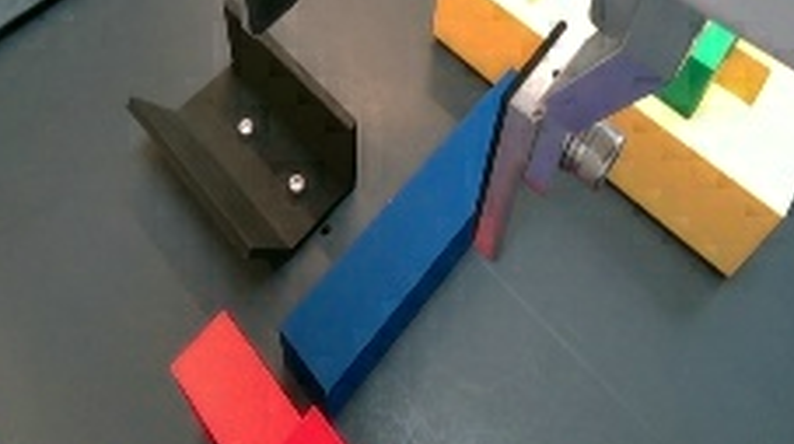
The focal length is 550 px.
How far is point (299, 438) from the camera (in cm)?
18.9
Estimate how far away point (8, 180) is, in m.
0.360
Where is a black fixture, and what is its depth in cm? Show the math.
Location: (250, 155)
Endpoints: (203, 88), (327, 216)
Size in the image = √((327 - 203)² + (216 - 88)²) = 178 px
Actual size ≈ 11.9 cm
Depth = focal length · actual size / size in the image = 550 · 11.9 / 178 = 36.8 cm
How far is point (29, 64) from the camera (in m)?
0.404
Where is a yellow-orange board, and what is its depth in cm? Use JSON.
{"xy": [498, 1], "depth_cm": 35.3}
